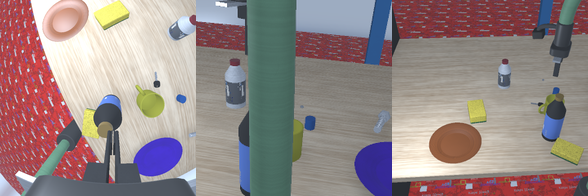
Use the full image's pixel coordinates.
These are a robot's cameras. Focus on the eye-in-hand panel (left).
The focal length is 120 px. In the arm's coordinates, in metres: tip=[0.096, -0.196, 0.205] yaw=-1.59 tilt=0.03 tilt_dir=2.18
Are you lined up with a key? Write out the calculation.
Key: pixel (156, 82)
Where the gripper would land: (115, 107)
Error right in the picture ≈ 0.145 m
Error up in the picture ≈ 0.055 m
Picture right, in the arm's axes = (cos(yaw), sin(yaw)) = (cos(-1.59), sin(-1.59)) = (-0.019, -1.000)
Picture up, in the arm's axes = (-sin(yaw), cos(yaw)) = (1.000, -0.019)
Move = error right × picture right + error up × picture up = 0.145 × (-0.019, -1.000) + 0.055 × (1.000, -0.019) = (0.052, -0.146) m
Target = tip + move = (0.096, -0.196) + (0.052, -0.146) = (0.148, -0.342) m
Distance to move = √(0.052² + (-0.146)²) = 0.155 m
Lined up (within 0.02 m)? 0.155 ≥ 0.02, so no
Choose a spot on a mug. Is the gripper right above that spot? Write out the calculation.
Mug: pixel (150, 102)
Where the gripper would land: (115, 107)
Error right in the picture ≈ 0.125 m
Error up in the picture ≈ -0.021 m (measured in the arm's xy plane; from this camera angle, the point appears above the landing spot)
Picture right, in the arm's axes = (cos(yaw), sin(yaw)) = (cos(-1.59), sin(-1.59)) = (-0.019, -1.000)
Picture up, in the arm's axes = (-sin(yaw), cos(yaw)) = (1.000, -0.019)
Move = error right × picture right + error up × picture up = 0.125 × (-0.019, -1.000) + (-0.021) × (1.000, -0.019) = (-0.023, -0.125) m
Target = tip + move = (0.096, -0.196) + (-0.023, -0.125) = (0.073, -0.321) m
Distance to move = √((-0.023)² + (-0.125)²) = 0.127 m
Lined up (within 0.02 m)? 0.127 ≥ 0.02, so no
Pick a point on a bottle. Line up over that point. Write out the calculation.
Bottle: pixel (108, 115)
Where the gripper would land: (115, 107)
Error right in the picture ≈ -0.014 m
Error up in the picture ≈ -0.009 m
Picture right, in the arm's axes = (cos(yaw), sin(yaw)) = (cos(-1.59), sin(-1.59)) = (-0.019, -1.000)
Picture up, in the arm's axes = (-sin(yaw), cos(yaw)) = (1.000, -0.019)
Move = error right × picture right + error up × picture up = -0.014 × (-0.019, -1.000) + (-0.009) × (1.000, -0.019) = (-0.009, 0.014) m
Target = tip + move = (0.096, -0.196) + (-0.009, 0.014) = (0.087, -0.182) m
Distance to move = √((-0.009)² + 0.014²) = 0.017 m
Lined up before the move (within 0.02 m)? 0.017 < 0.02, so yes
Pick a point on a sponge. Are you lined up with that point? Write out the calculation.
Sponge: pixel (89, 124)
Where the gripper would land: (115, 107)
Error right in the picture ≈ -0.093 m
Error up in the picture ≈ -0.102 m
Picture right, in the arm's axes = (cos(yaw), sin(yaw)) = (cos(-1.59), sin(-1.59)) = (-0.019, -1.000)
Picture up, in the arm's axes = (-sin(yaw), cos(yaw)) = (1.000, -0.019)
Move = error right × picture right + error up × picture up = -0.093 × (-0.019, -1.000) + (-0.102) × (1.000, -0.019) = (-0.100, 0.095) m
Target = tip + move = (0.096, -0.196) + (-0.100, 0.095) = (-0.004, -0.101) m
Distance to move = √((-0.100)² + 0.095²) = 0.138 m
Lined up (within 0.02 m)? 0.138 ≥ 0.02, so no
